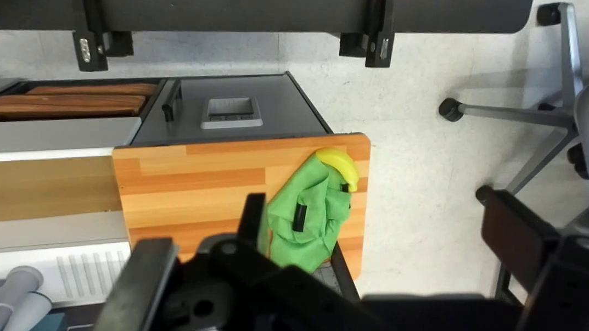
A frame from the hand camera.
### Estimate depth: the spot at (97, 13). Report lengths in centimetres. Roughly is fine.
About 37cm

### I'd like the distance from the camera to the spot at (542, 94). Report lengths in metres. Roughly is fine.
About 1.30m

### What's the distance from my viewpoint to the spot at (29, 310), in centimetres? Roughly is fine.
About 53cm

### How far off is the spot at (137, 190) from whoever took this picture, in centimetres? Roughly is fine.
About 64cm

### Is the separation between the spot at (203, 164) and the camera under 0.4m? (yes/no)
No

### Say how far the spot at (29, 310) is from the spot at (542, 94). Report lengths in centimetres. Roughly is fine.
About 145cm

